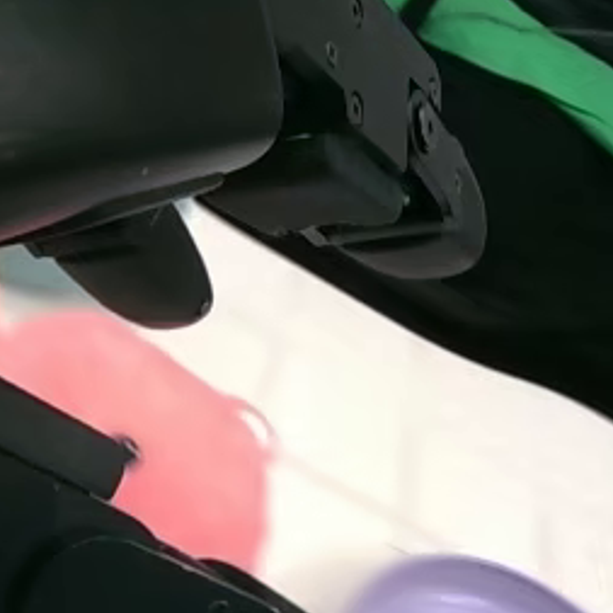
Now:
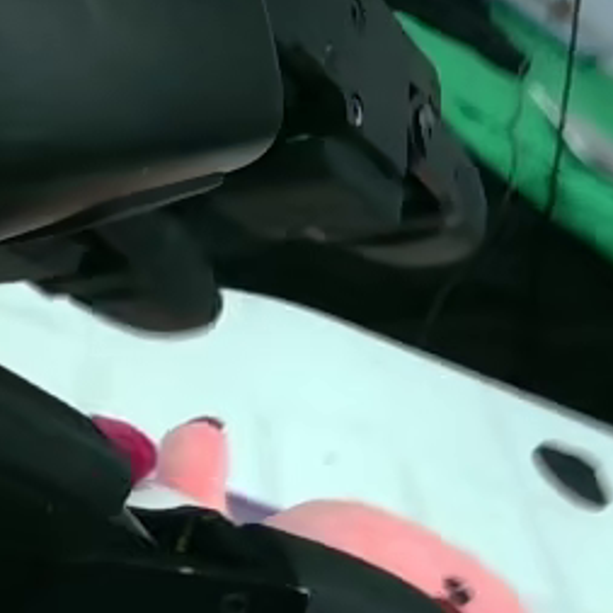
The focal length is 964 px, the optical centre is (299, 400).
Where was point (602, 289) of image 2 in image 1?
out of view
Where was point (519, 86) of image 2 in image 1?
out of view
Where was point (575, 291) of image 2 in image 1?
out of view
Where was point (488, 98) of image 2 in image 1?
out of view
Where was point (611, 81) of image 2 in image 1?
out of view
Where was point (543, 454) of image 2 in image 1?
out of view
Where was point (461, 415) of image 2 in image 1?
out of view
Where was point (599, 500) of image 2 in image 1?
out of view
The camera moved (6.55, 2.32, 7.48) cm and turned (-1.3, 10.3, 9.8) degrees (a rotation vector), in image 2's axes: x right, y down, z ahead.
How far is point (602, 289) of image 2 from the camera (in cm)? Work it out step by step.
Match in image 1: out of view, so can't triangulate
Depth by eye: about 94.5 cm
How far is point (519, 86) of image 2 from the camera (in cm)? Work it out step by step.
Match in image 1: out of view, so can't triangulate
Depth by eye: about 106.4 cm
